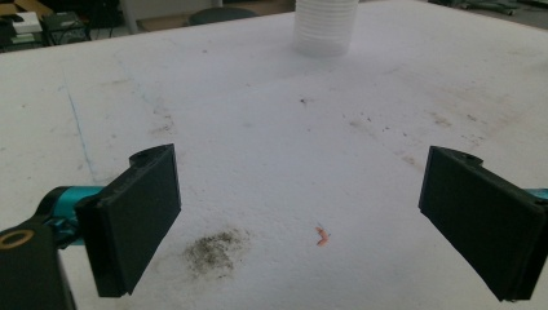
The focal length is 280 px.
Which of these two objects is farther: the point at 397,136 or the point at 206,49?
the point at 206,49

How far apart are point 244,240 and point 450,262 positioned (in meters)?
0.10

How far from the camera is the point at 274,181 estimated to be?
0.17m

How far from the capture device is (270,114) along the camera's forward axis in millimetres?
234

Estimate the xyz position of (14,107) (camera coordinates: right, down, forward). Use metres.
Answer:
(-0.211, -0.038, 0.226)

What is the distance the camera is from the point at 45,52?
314mm

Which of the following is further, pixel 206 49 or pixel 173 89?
pixel 206 49

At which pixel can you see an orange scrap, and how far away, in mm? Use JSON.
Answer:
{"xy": [323, 237], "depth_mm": 146}

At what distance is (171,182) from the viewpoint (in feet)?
0.31

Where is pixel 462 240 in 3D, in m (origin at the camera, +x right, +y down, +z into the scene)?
(0.056, 0.025, 0.082)

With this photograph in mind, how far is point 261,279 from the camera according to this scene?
0.417ft

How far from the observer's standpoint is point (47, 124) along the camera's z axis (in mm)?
211

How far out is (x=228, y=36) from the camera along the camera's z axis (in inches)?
14.84

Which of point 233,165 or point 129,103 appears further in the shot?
point 129,103

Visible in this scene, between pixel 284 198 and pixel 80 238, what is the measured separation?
0.364 feet

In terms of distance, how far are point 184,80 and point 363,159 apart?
7.33 inches

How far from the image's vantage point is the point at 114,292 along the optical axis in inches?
2.57

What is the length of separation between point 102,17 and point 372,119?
95.67 inches
